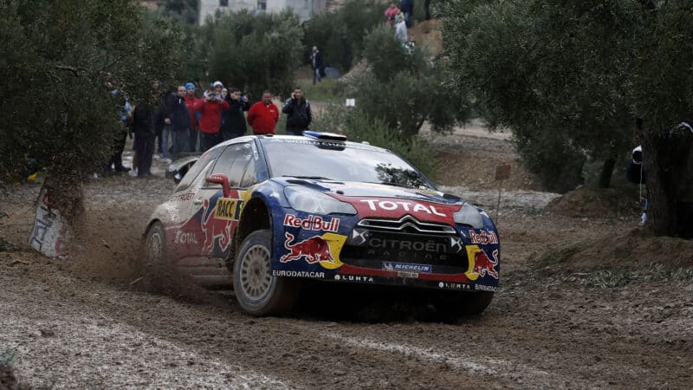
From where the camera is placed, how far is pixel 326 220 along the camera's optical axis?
857cm

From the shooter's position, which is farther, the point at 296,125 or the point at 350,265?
the point at 296,125

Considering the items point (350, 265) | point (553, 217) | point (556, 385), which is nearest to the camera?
point (556, 385)

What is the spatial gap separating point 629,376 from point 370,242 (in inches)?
97.0

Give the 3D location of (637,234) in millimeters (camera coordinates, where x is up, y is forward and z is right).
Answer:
(-450, 12375, 3316)

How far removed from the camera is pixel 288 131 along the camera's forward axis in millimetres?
22188

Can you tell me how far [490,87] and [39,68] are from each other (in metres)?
4.97

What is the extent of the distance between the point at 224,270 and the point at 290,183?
3.69ft

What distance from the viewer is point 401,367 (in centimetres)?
684

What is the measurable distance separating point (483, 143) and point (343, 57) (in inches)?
743

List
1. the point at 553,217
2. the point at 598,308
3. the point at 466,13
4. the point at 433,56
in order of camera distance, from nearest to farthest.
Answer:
the point at 598,308, the point at 466,13, the point at 553,217, the point at 433,56

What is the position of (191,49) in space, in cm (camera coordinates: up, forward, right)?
(527, 3941, -565)

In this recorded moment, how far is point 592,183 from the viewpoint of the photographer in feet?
80.9

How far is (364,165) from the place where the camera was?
10.1 m

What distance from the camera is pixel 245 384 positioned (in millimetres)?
6188

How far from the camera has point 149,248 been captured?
11.6 meters

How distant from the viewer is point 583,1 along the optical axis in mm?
9898

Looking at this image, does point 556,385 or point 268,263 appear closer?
point 556,385

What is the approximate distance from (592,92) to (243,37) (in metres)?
27.9

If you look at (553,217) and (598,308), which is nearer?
(598,308)

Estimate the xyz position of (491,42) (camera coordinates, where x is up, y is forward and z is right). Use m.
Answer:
(1.62, 11.55, 1.54)

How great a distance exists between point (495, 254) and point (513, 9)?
3526 mm

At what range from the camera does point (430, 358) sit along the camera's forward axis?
7.21m
